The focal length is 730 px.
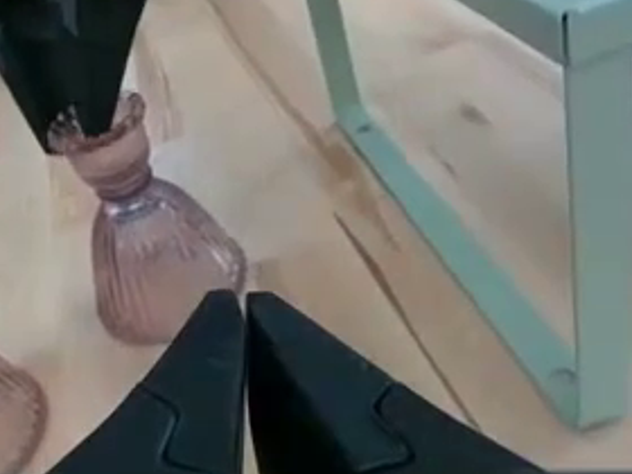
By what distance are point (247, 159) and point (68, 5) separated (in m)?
0.148

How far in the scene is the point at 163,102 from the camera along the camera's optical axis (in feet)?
1.480

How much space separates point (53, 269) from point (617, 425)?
0.246 m

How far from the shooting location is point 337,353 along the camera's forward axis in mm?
86

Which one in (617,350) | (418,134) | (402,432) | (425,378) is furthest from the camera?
(418,134)

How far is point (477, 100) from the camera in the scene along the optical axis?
0.375 m

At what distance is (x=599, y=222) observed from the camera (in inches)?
7.20

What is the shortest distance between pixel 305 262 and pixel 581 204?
0.152 meters

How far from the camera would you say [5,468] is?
0.807 ft

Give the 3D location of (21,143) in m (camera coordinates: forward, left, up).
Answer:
(0.453, 0.191, 0.061)

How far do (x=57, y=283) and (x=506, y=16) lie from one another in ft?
0.813

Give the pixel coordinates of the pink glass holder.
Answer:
(165, 262)

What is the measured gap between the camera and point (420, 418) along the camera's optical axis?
0.237ft

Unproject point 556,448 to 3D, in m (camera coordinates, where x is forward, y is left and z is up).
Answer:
(0.233, -0.069, -0.061)

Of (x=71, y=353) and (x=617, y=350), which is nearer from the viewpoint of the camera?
(x=617, y=350)

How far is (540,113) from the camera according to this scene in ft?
1.169

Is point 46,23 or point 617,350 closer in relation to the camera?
point 617,350

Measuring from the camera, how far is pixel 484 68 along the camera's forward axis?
39.4 cm
